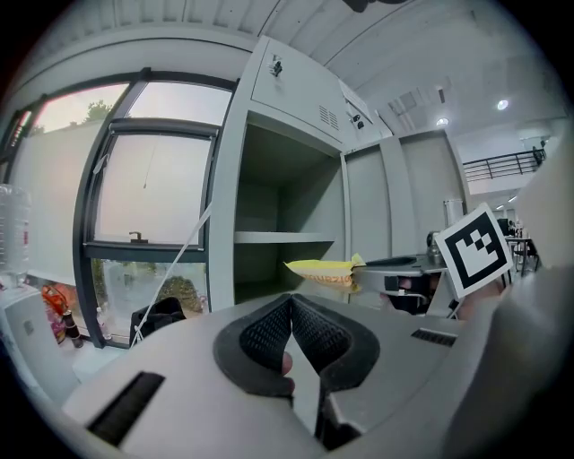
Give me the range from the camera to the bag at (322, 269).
The camera is 0.210m from the bag at (322, 269).
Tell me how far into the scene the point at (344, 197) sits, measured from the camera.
0.300m, roughly.
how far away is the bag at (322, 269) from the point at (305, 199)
Roughly 0.307m.
